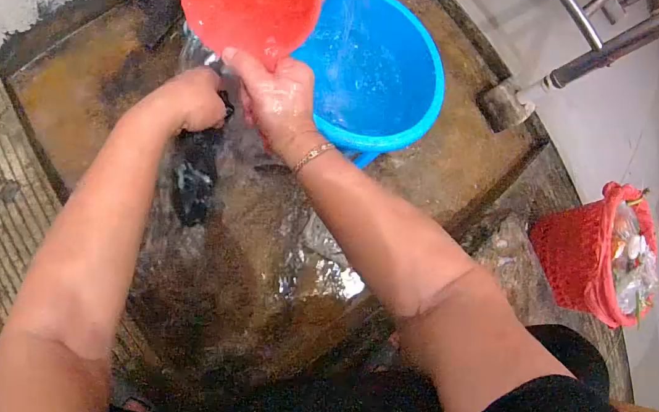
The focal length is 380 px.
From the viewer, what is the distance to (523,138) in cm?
88.6

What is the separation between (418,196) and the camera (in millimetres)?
794

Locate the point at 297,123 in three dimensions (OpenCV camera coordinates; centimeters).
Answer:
(-2.9, -7.9, 35.5)

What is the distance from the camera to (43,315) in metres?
0.191

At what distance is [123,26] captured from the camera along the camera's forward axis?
0.614m

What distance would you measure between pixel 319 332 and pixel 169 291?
0.285 metres

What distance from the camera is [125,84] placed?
2.045 feet

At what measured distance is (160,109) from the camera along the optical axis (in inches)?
11.29

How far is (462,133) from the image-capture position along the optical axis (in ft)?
2.706

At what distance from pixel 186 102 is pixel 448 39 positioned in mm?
784

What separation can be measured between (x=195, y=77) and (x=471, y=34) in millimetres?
799

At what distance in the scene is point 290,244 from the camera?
69.1 centimetres

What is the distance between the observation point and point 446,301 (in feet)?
0.951

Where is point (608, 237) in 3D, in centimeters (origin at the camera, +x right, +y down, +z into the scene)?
(48.5, 4.2, 52.2)

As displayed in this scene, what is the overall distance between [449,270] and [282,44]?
10.23 inches

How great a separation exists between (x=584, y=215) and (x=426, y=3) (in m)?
0.631

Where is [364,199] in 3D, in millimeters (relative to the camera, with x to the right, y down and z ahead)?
(31, -6, 332)
